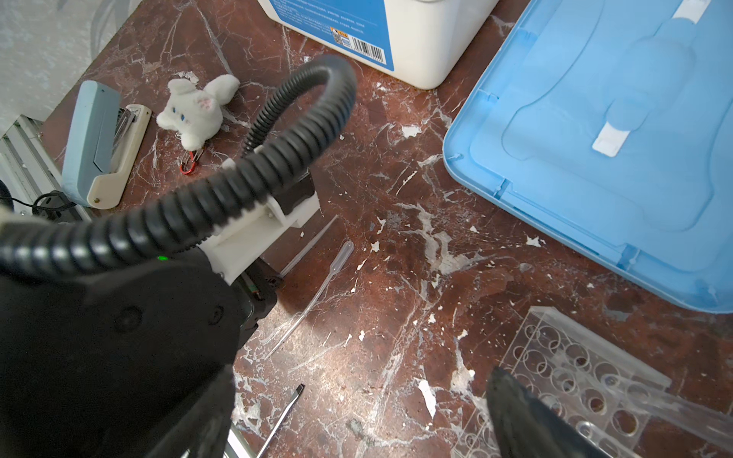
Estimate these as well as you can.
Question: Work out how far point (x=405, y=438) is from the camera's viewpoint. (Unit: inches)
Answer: The depth is 8.7 inches.

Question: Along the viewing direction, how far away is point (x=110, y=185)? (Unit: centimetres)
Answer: Maybe 34.8 centimetres.

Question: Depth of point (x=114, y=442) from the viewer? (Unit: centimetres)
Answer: Depth: 6.7 centimetres.

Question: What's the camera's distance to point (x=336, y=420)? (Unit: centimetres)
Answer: Somewhere near 23.7 centimetres.

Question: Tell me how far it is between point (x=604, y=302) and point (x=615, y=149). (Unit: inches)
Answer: Roughly 4.9 inches in a straight line.

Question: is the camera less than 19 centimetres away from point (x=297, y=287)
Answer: No.

